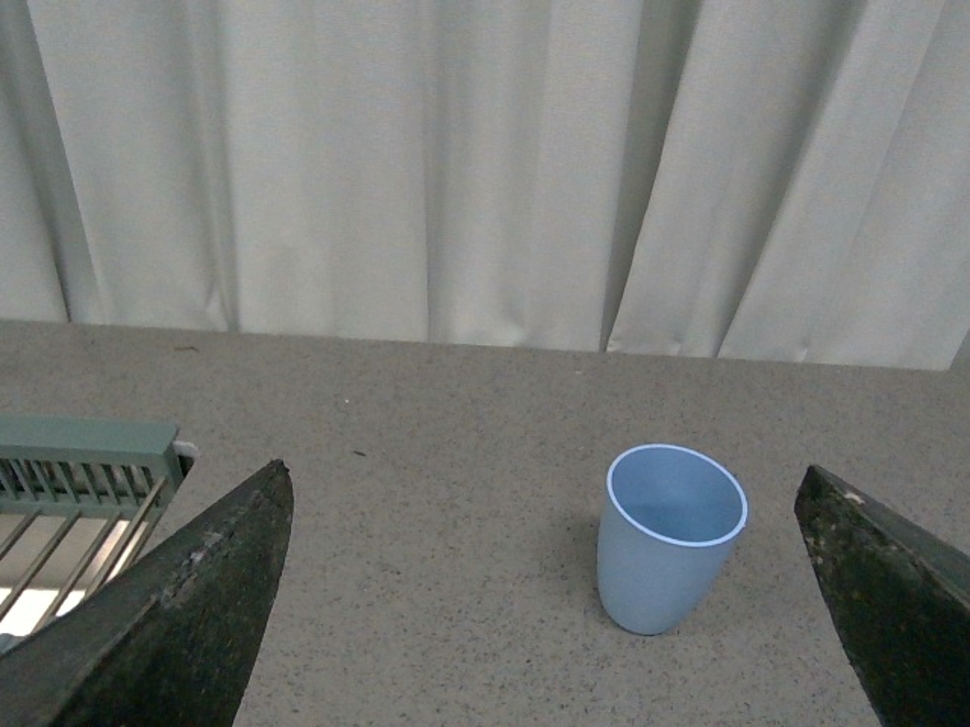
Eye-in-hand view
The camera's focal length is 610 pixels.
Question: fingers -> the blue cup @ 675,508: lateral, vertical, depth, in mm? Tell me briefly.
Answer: You'd move 115 mm right, 207 mm down and 218 mm forward.

